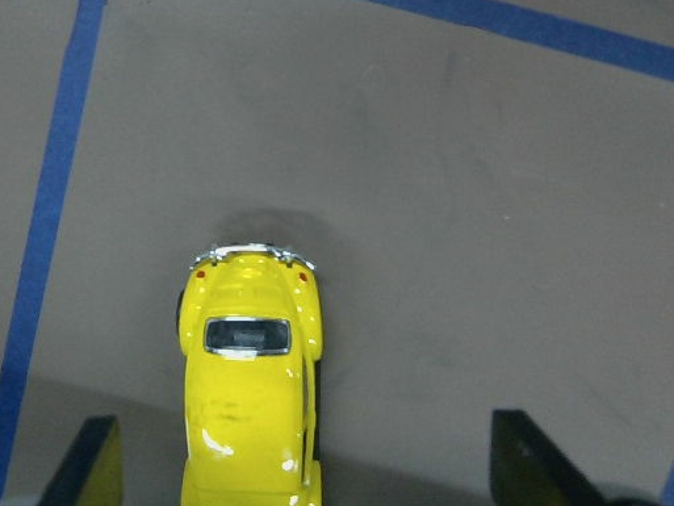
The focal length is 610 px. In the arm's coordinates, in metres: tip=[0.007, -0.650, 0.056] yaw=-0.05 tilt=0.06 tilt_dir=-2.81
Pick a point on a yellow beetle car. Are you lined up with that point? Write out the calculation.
Yellow beetle car: pixel (248, 308)
Where the gripper would land: (301, 391)
Gap right in the image: about -0.015 m
Gap up in the image: about 0.024 m
Image right, in the arm's axes = (cos(yaw), sin(yaw)) = (cos(-0.05), sin(-0.05)) = (0.999, -0.050)
Image up, in the arm's axes = (-sin(yaw), cos(yaw)) = (0.050, 0.999)
Move = gap right * image right + gap up * image up = -0.015 * (0.999, -0.050) + 0.024 * (0.050, 0.999) = (-0.014, 0.025) m
New position = tip + move = (0.007, -0.650) + (-0.014, 0.025) = (-0.007, -0.625) m
Distance to move = sqrt((-0.014)^2 + 0.025^2) = 0.029 m
Lined up (within 0.02 m)? 0.029 >= 0.02, so no
